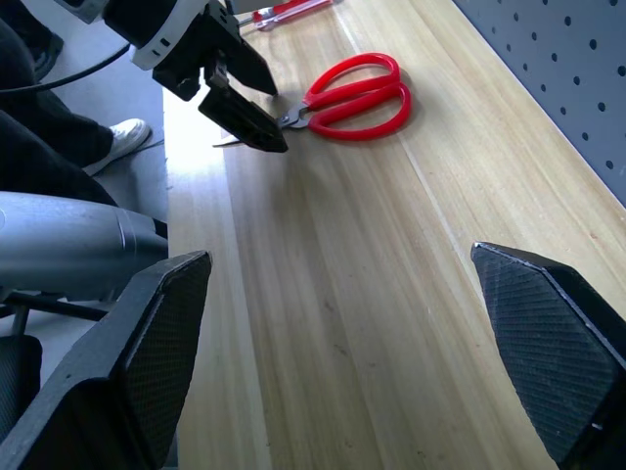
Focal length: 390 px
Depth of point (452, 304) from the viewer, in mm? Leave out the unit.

222

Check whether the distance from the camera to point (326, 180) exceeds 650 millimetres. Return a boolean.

false

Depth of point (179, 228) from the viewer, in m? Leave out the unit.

0.302

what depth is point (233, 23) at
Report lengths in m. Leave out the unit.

0.289

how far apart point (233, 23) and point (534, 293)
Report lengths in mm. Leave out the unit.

291

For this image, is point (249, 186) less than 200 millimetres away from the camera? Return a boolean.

false

